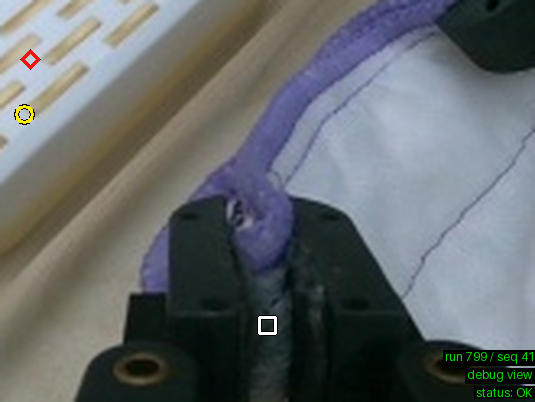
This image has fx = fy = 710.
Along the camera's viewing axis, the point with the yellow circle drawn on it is 17.8 centimetres out.
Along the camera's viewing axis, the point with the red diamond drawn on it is 18.9 centimetres out.
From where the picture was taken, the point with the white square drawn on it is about 9.1 centimetres away.
